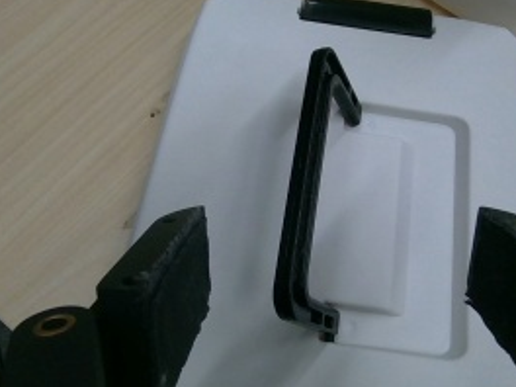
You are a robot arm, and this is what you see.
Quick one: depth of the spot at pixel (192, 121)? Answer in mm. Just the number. 202
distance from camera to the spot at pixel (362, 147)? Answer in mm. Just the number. 193
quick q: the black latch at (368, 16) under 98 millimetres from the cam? no
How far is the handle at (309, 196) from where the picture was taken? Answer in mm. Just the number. 145
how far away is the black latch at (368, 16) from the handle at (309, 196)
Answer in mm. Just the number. 121
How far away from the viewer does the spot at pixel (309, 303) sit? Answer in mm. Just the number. 143
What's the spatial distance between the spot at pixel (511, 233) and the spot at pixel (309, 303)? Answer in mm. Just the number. 76
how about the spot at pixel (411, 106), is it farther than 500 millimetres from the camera no
